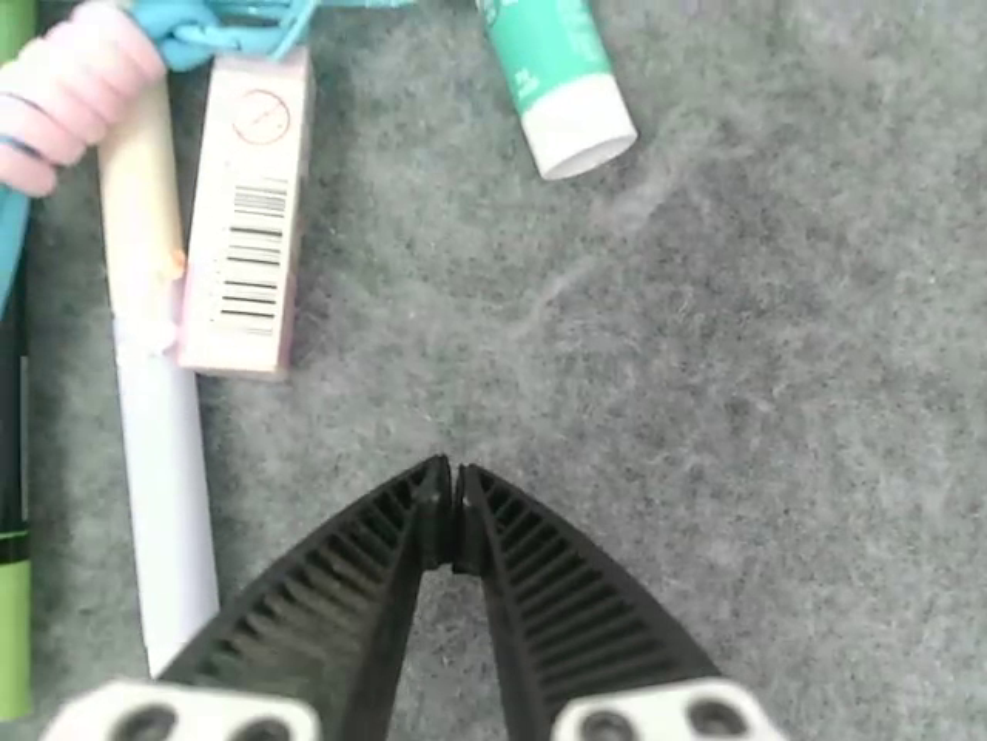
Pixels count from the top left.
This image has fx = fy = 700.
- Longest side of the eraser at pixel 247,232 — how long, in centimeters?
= 6.4
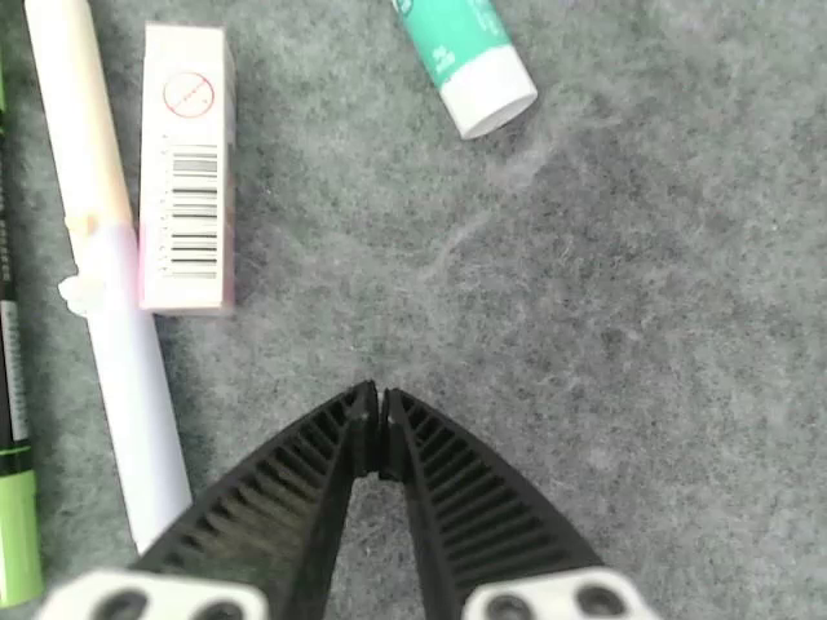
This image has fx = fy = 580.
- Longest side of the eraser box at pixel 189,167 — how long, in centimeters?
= 6.8
